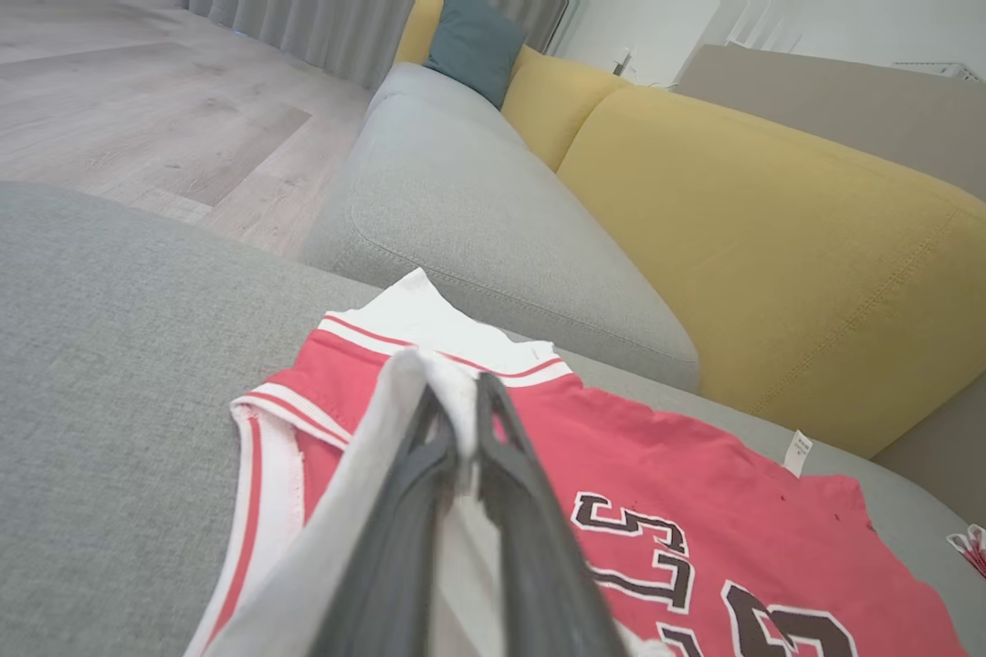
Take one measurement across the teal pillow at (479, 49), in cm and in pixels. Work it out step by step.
Actual size ≈ 43.6 cm
Edge pixels: (434, 34), (513, 61)
Size in pixels = sqrt((513 - 434)^2 + (61 - 34)^2) = 83 px
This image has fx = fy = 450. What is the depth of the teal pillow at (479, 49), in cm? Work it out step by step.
Depth = focal length * actual size / size in pixels = 450 * 43.6 / 83 = 236.4 cm
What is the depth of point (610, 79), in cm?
145.0
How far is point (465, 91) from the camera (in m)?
2.05
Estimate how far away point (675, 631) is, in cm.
18.0
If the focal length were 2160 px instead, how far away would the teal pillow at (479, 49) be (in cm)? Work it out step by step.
Depth = focal length * actual size / size in pixels = 2160 * 43.6 / 83 = 1134.7 cm
